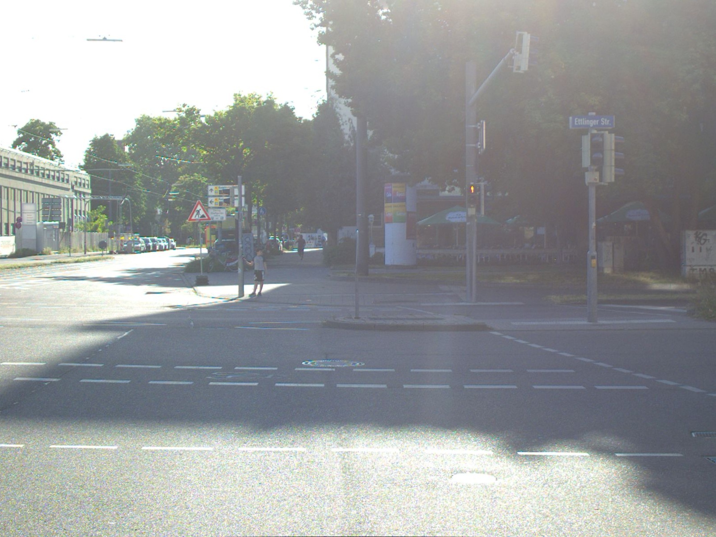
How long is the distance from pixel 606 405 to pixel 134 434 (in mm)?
4990

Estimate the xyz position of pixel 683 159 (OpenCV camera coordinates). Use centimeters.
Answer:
(939, -311, 4433)

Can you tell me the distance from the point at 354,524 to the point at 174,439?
3.63 meters

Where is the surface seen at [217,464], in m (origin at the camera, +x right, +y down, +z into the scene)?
(-0.98, 1.36, 10.70)

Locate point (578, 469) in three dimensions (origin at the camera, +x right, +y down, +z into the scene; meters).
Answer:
(1.56, 1.42, 10.89)

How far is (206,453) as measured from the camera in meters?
11.3

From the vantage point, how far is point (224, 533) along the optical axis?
27.1 ft

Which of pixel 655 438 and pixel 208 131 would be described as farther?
pixel 208 131

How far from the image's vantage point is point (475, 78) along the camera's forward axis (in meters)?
45.8

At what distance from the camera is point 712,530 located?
8631 mm

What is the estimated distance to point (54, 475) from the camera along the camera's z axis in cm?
1014

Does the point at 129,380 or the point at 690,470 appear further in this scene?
the point at 129,380

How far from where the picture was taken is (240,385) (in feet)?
53.8

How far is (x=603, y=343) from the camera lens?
22071 millimetres

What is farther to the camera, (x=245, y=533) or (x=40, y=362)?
(x=40, y=362)

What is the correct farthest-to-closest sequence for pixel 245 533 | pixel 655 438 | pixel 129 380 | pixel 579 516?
pixel 129 380 > pixel 655 438 > pixel 579 516 > pixel 245 533

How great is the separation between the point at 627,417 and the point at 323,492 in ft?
16.9

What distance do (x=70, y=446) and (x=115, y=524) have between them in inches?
124

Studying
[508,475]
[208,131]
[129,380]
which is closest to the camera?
[508,475]

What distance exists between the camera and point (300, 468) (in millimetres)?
10584

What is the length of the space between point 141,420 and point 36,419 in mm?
895

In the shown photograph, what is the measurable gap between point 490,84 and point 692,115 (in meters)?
5.99

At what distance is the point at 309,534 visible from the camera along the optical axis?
826cm
